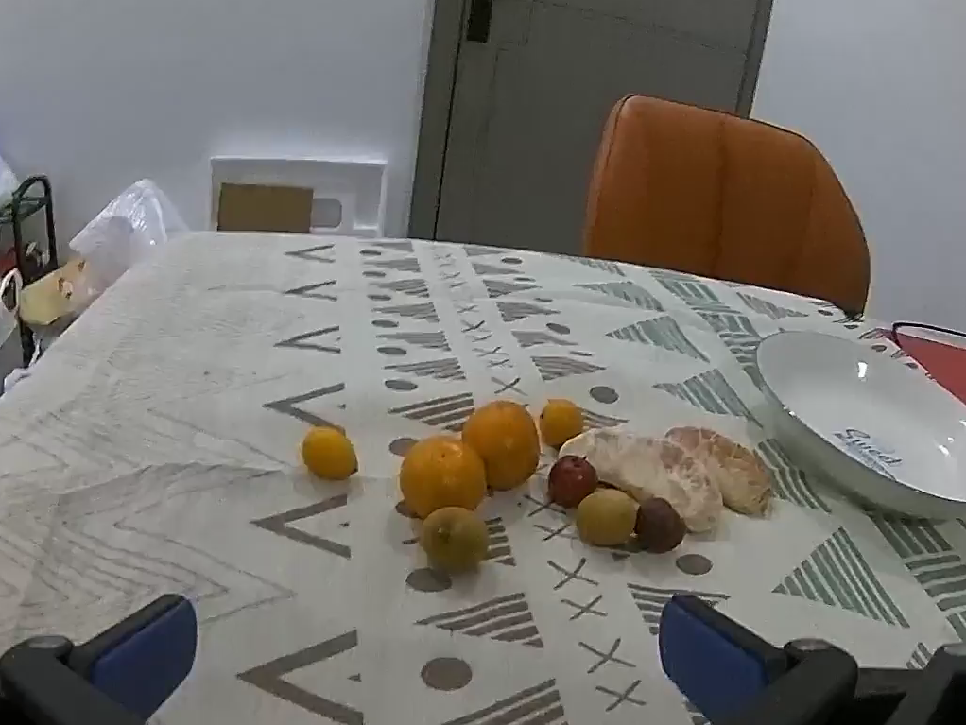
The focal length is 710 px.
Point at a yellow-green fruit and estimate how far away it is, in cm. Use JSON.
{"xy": [608, 517], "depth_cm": 30.7}
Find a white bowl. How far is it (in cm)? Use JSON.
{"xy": [865, 419], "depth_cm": 44.5}
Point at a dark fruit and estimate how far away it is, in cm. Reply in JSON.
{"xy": [571, 482], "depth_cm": 33.3}
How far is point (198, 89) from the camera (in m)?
1.56
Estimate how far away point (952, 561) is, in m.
0.33
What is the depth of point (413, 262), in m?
0.58
